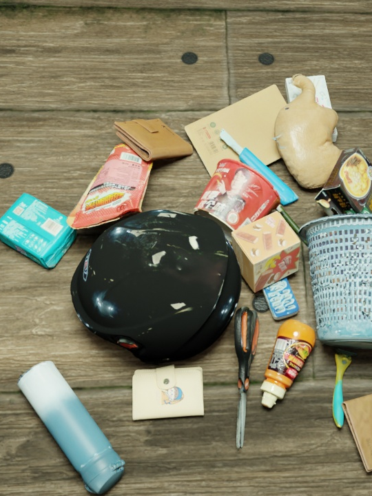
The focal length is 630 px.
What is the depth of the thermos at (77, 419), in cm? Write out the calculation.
Opposite edges: (29, 369), (113, 486)
Real size across the line of sight ≈ 22.5 cm
Apparent size = sqrt((113 - 29)^2 + (486 - 369)^2) = 144 px
Depth = focal length * real size / apparent size = 630 * 22.5 / 144 = 98.4 cm
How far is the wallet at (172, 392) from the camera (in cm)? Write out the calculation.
Opposite edges: (132, 394), (203, 394)
Real size across the line of sight ≈ 11.7 cm
Apparent size = 203 - 132 = 71 px
Depth = focal length * real size / apparent size = 630 * 11.7 / 71 = 103.8 cm
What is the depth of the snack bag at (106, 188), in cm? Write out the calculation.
Opposite edges: (130, 148), (74, 229)
Real size across the line of sight ≈ 17.5 cm
Apparent size = sqrt((130 - 74)^2 + (229 - 148)^2) = 98 px
Depth = focal length * real size / apparent size = 630 * 17.5 / 98 = 112.5 cm
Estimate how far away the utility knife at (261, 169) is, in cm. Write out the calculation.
Opposite edges: (222, 129), (292, 203)
Real size across the line of sight ≈ 19.7 cm
Apparent size = sqrt((292 - 222)^2 + (203 - 129)^2) = 102 px
Depth = focal length * real size / apparent size = 630 * 19.7 / 102 = 121.7 cm
